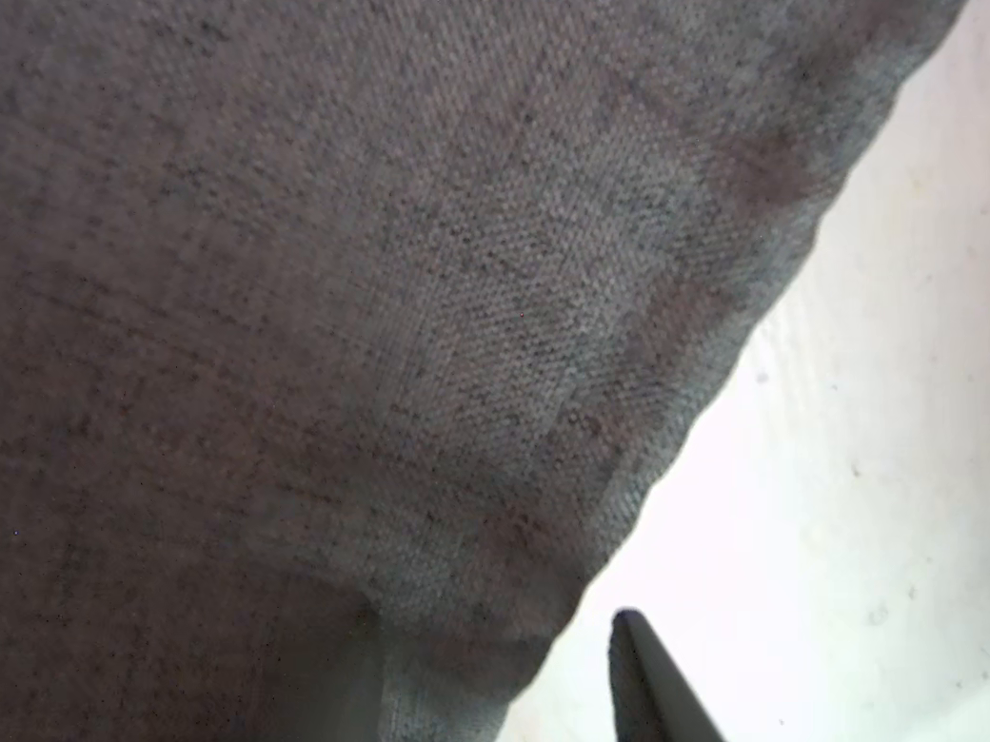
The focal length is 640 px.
Do we move right or left to line up with the grey pouch at (x=271, y=171)? Answer in JSON.
Answer: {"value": "left"}
From this vantage point, how far off is the grey pouch at (x=271, y=171) (m)? Answer in JSON.
Answer: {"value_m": 0.078}
